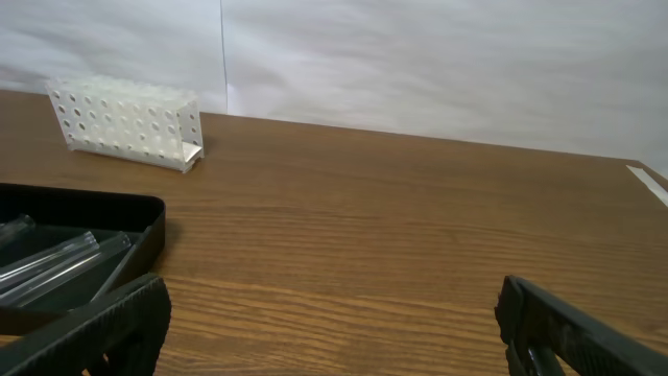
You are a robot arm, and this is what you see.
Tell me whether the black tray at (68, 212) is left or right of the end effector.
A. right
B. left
B
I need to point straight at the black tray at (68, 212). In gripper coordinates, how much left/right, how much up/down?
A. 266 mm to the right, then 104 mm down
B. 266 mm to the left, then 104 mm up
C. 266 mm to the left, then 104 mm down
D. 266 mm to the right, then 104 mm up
C
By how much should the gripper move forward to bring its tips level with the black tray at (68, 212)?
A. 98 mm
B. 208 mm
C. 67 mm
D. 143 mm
B
